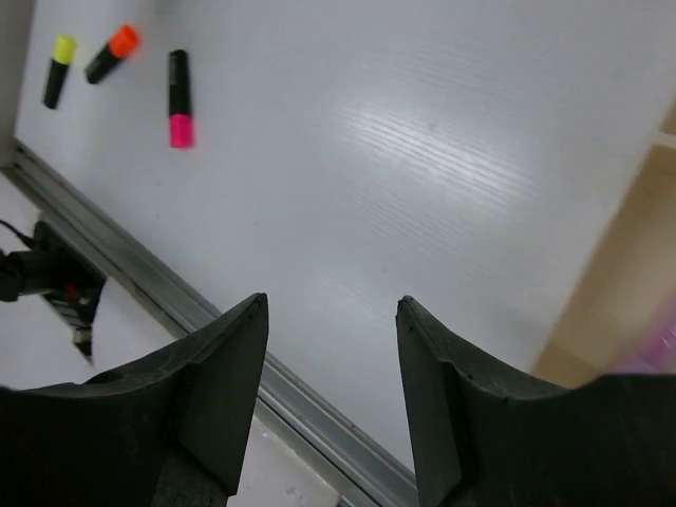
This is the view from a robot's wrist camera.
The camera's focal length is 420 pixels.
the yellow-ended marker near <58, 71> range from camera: 58 centimetres
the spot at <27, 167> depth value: 68 centimetres
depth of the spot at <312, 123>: 37 centimetres
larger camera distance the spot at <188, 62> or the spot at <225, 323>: the spot at <188, 62>
